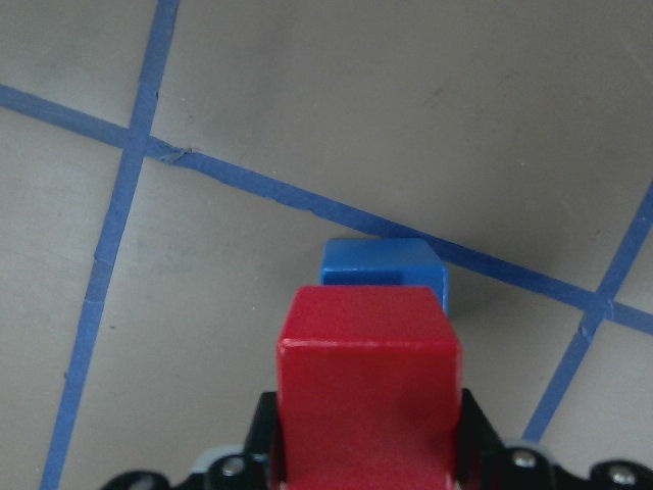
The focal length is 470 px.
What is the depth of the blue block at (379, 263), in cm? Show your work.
Physical size ≈ 5.5 cm
Edge pixels: (324, 251), (448, 278)
Size in the image = √((448 − 324)² + (278 − 251)²) = 127 px
Depth = focal length × physical size ÷ size in the image = 470 × 5.5 ÷ 127 = 20.4 cm
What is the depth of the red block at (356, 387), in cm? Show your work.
Physical size ≈ 5.0 cm
Edge pixels: (279, 387), (460, 387)
Size in the image = 460 − 279 = 181 px
Depth = focal length × physical size ÷ size in the image = 470 × 5.0 ÷ 181 = 13.0 cm
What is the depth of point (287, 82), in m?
0.21
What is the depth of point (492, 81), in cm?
21.2
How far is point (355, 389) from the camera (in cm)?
13.0
